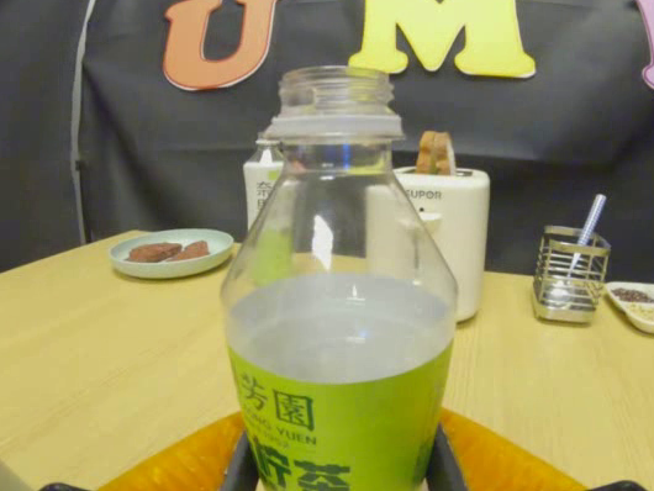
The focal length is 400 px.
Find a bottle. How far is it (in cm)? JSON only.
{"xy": [338, 290], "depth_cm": 9.1}
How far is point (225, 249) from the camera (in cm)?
56.7
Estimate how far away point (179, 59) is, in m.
0.75
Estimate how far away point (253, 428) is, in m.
0.10
